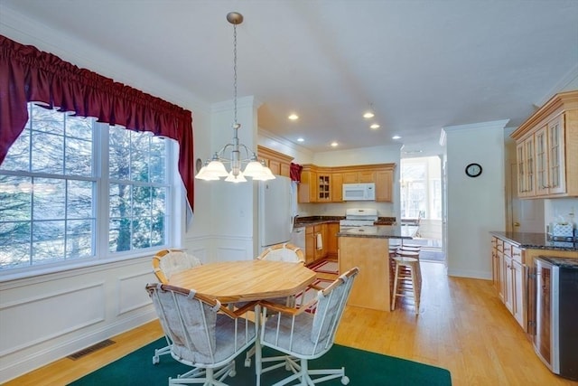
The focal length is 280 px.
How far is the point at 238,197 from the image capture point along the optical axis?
3.80 meters

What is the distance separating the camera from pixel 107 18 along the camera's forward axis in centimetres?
216

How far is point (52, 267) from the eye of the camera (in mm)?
2373

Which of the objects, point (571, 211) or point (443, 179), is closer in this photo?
point (571, 211)

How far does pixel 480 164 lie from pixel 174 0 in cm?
522

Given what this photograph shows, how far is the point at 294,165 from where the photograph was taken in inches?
251

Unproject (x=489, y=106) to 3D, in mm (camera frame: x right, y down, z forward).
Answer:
(2922, -1266, 4090)

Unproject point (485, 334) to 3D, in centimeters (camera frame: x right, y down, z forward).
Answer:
(199, 143, 284)

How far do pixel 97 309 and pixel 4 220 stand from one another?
1.09 meters

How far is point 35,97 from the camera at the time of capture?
2.12 m

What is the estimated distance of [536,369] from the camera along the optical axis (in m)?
2.24

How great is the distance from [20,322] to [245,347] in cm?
180

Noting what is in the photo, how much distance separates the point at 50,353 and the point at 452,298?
4.53 meters

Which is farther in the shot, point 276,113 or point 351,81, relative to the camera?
point 276,113

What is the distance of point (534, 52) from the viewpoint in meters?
2.67

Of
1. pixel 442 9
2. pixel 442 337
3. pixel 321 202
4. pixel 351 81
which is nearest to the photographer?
pixel 442 9

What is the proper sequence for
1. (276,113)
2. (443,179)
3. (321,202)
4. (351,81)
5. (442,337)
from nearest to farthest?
1. (442,337)
2. (351,81)
3. (276,113)
4. (443,179)
5. (321,202)

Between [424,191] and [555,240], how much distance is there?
7339 mm

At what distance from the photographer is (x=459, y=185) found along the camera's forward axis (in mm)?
5105

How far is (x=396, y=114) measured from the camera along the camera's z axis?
4484 millimetres

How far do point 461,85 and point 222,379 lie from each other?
3.93 m

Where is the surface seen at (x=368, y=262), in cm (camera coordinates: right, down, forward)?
(103, 89, 360)
